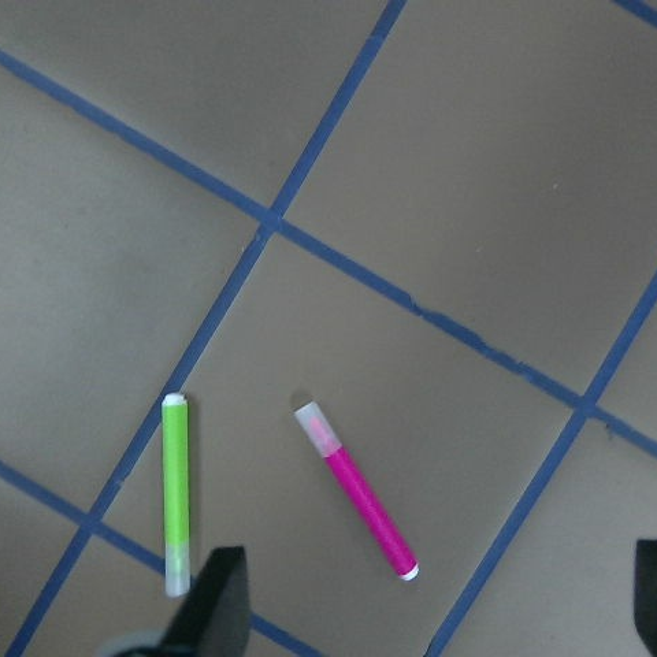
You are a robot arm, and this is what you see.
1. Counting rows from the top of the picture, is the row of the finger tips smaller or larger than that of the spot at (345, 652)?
smaller
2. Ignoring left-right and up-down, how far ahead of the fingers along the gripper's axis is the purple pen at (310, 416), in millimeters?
254
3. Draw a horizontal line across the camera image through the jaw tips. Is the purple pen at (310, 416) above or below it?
above
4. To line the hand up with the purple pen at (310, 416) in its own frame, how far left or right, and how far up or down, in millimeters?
left 65, down 28
